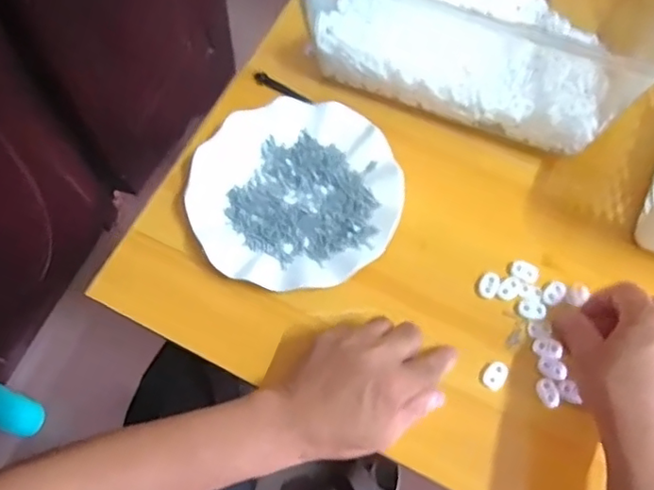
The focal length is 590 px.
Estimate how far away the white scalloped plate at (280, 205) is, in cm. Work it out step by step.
Endpoints: (182, 194), (404, 194)
Physical span: about 19.9 cm
Apparent span = 404 - 182 = 222 px
Depth = focal length * physical span / apparent span = 590 * 19.9 / 222 = 52.9 cm
